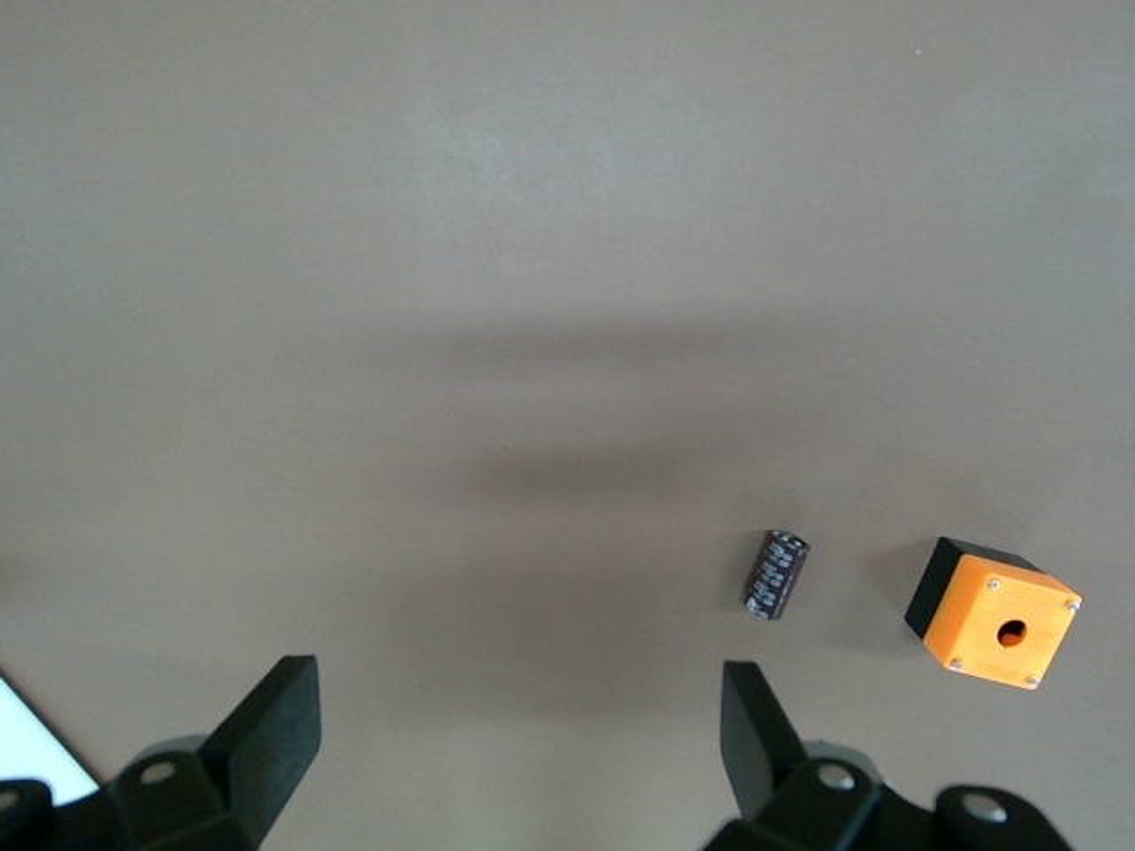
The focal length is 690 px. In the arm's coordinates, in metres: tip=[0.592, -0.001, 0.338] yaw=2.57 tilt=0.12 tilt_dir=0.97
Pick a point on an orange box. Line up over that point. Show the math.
Orange box: pixel (990, 616)
Where the gripper would land: (553, 402)
Gap right in the picture ≈ 0.302 m
Gap up in the picture ≈ -0.144 m
Picture right, in the arm's axes = (cos(yaw), sin(yaw)) = (cos(2.57), sin(2.57)) = (-0.841, 0.541)
Picture up, in the arm's axes = (-sin(yaw), cos(yaw)) = (-0.541, -0.841)
Move = gap right × picture right + gap up × picture up = 0.302 × (-0.841, 0.541) + (-0.144) × (-0.541, -0.841) = (-0.176, 0.284) m
New position = tip + move = (0.592, -0.001) + (-0.176, 0.284) = (0.416, 0.283) m
Length of the move = √((-0.176)² + 0.284²) = 0.334 m
Lined up to begin with (within 0.02 m)? 0.334 ≥ 0.02, so no
